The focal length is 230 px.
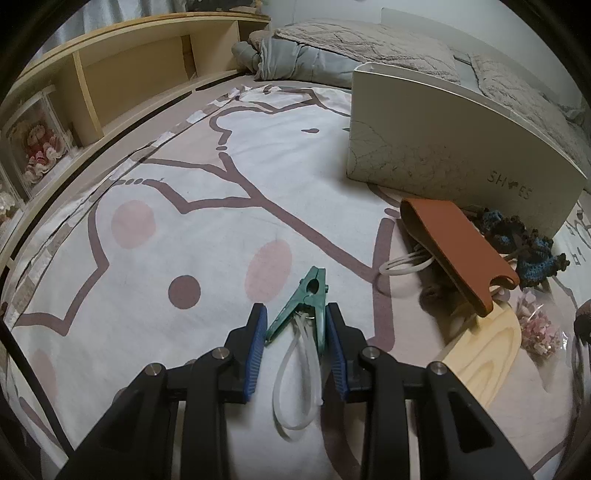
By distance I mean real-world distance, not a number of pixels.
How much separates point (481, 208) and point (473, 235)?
100 millimetres

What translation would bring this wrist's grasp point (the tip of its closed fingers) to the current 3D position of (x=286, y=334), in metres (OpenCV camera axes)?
(-0.003, 0.008, -0.016)

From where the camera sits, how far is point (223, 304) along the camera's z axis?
0.124 metres

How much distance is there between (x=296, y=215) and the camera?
0.174 m

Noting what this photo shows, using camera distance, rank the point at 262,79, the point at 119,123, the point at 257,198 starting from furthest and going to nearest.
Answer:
the point at 262,79 > the point at 119,123 > the point at 257,198

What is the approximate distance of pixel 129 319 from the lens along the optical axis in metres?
0.110

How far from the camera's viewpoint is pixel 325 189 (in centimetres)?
19.9

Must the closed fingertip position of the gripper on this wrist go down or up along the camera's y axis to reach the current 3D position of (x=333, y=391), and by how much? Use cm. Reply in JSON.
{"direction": "down", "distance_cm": 3.2}

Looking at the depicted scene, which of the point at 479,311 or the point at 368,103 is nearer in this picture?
the point at 479,311

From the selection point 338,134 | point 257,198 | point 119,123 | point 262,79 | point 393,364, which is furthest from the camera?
point 262,79

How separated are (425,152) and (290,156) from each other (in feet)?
0.469

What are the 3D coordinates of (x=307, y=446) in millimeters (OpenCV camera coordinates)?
(7, 89, 77)

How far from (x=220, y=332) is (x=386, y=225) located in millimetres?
141

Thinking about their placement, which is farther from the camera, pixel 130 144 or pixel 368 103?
pixel 130 144

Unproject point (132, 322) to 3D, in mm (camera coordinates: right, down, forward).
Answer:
(-99, 43, 110)

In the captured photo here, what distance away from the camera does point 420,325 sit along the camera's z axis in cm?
11.3

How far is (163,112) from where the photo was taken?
0.440 metres

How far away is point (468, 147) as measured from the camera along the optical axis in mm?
140

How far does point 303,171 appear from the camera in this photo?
8.57 inches

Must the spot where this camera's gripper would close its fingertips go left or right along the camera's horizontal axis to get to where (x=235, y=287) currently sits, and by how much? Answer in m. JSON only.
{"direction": "left", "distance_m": 0.034}

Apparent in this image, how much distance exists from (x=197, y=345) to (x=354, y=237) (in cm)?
12.6

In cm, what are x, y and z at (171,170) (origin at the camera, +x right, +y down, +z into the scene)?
(-13.2, -9.0, 20.8)

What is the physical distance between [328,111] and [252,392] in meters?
0.421

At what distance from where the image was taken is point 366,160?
0.651ft

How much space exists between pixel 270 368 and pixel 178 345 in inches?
2.06

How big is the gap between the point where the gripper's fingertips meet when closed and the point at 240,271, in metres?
0.041

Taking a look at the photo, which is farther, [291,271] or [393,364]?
[291,271]
